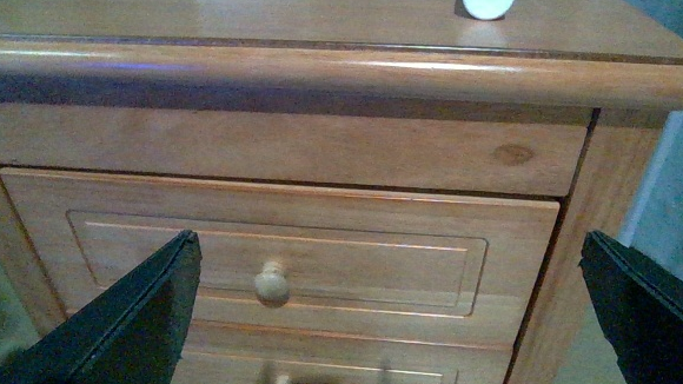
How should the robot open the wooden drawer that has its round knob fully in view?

It should grip the round knob gently but securely and pull it straight outward.

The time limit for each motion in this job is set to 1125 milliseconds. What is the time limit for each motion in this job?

The time limit for each motion is 1125 milliseconds.

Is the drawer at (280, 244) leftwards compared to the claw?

yes

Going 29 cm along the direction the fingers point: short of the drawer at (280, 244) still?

no

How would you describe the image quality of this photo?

The photo is somewhat grainy and soft, although the main features of the furniture remain discernible.

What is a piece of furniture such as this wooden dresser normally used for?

It is normally used for storing clothing or other household items.

